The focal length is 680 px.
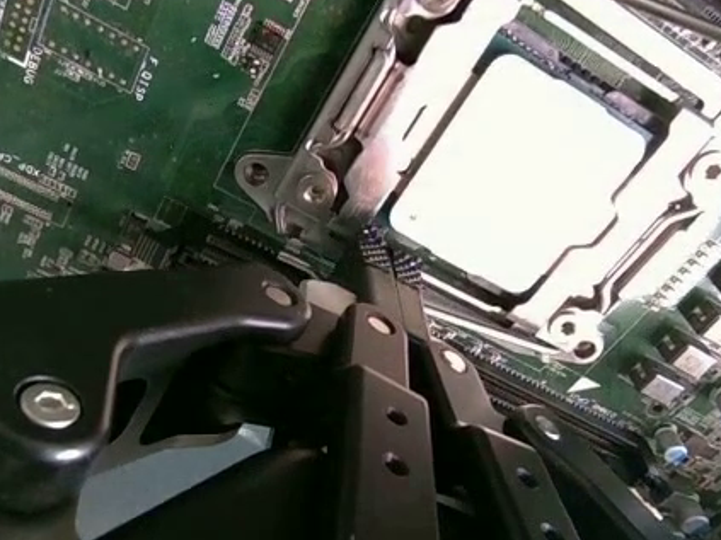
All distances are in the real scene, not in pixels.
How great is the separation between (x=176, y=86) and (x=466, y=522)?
10.3cm

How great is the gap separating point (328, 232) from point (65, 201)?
60 mm

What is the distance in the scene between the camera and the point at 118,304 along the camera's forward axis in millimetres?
90

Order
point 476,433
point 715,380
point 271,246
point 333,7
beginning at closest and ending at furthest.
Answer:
point 476,433 < point 333,7 < point 271,246 < point 715,380

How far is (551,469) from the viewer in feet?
0.355

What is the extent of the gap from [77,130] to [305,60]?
51mm

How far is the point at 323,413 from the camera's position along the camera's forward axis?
0.098m

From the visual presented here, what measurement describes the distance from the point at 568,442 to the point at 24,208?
127 mm

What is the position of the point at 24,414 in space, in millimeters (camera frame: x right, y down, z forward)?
(-34, 15, 66)

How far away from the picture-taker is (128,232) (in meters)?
0.156

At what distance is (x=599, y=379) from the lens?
18.1 cm

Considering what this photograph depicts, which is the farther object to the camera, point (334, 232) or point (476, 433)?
point (334, 232)

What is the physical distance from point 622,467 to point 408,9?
0.448ft

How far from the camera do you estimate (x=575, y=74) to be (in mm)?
138

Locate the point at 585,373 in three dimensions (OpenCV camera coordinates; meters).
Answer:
(0.059, 0.028, 0.180)

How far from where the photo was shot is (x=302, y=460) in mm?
85

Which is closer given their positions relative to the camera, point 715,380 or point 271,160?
point 271,160

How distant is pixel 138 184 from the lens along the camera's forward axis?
0.151 metres

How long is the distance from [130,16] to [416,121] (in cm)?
6.0

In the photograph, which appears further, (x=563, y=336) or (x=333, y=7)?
(x=563, y=336)

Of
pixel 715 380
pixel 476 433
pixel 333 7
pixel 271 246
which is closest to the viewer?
pixel 476 433

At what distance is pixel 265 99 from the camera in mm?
142

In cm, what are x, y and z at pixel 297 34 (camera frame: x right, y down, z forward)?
(-1.3, -4.6, 13.6)
